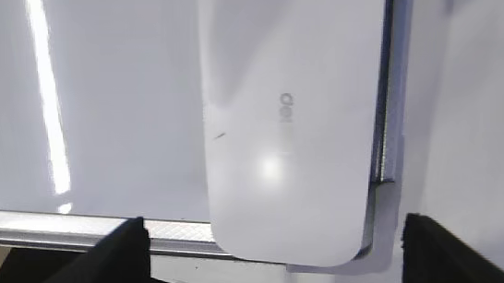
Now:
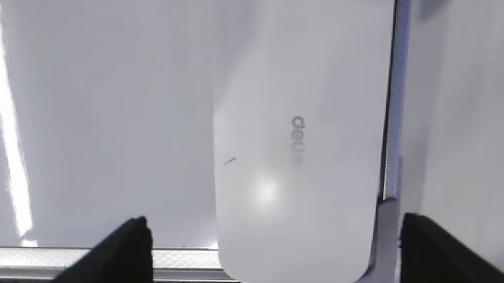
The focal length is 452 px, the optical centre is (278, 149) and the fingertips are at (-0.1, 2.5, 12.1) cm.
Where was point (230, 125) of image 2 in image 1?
[219, 100]
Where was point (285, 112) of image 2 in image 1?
[274, 88]
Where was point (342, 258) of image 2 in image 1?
[333, 237]
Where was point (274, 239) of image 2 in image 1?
[265, 216]
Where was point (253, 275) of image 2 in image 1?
[244, 250]
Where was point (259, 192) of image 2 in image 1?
[251, 168]
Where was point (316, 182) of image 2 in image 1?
[306, 160]
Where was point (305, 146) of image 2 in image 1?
[293, 123]
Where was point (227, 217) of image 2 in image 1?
[219, 193]
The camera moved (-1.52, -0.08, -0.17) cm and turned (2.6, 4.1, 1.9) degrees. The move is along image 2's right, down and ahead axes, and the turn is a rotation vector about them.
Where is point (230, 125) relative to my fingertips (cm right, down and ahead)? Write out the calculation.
In image 1: (219, 100)
Lens distortion: small
Without the rotation = (219, 100) rotated by (-2.6, -4.1, -1.9) degrees = (185, 123)
Shift in x = 185 - 230 = -45 px
Pixels from centre = 185 - 278 = -93 px
Depth = (focal length * move right - pixels from centre * move ahead) / shift = (452 * (-1.52) - (-93) * (-0.17)) / (-45) = (-687.04 - 15.81) / (-45) = -702.85 / (-45) = 15.6 cm
Right of the camera = (x - centre x) * depth / focal length = (230 - 278) * 15.6 / 452 = -1.7 cm
Down from the camera = (y - centre y) * depth / focal length = (125 - 149) * 15.6 / 452 = -0.8 cm
Offset = (right, down, depth) - fingertips = (-1.7, -0.8, 15.6) - (-0.1, 2.5, 12.1) = (-1.6, -3.3, 3.5) cm
Would the fingertips close on that exact spot? no
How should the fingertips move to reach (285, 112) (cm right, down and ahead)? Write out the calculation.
In image 1: (274, 88)
Lens distortion: small
Without the rotation = (274, 88) rotated by (-2.6, -4.1, -1.9) degrees = (240, 109)
Shift in x = 240 - 285 = -45 px
Pixels from centre = 240 - 278 = -38 px
Depth = (focal length * move right - pixels from centre * move ahead) / shift = (452 * (-1.52) - (-38) * (-0.17)) / (-45) = (-687.04 - 6.46) / (-45) = -693.5 / (-45) = 15.4 cm
Right of the camera = (x - centre x) * depth / focal length = (285 - 278) * 15.4 / 452 = 0.2 cm
Down from the camera = (y - centre y) * depth / focal length = (112 - 149) * 15.4 / 452 = -1.3 cm
Offset = (right, down, depth) - fingertips = (0.2, -1.3, 15.4) - (-0.1, 2.5, 12.1) = (0.3, -3.8, 3.3) cm
Would the fingertips close on that exact spot? no
